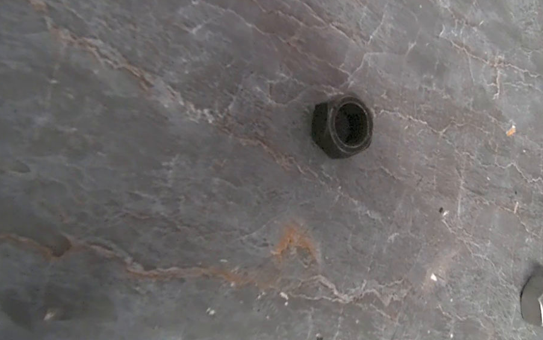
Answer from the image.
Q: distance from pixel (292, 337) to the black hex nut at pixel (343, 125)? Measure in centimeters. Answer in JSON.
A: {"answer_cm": 7.5}
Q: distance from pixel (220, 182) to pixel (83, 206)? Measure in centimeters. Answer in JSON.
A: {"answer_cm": 3.8}
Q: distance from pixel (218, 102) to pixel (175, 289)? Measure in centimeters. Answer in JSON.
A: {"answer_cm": 5.6}
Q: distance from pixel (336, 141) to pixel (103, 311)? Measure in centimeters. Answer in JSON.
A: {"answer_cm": 8.5}
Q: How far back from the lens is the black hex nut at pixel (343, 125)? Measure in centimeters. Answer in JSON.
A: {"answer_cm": 15.2}
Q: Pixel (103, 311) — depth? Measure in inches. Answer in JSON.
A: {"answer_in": 4.9}
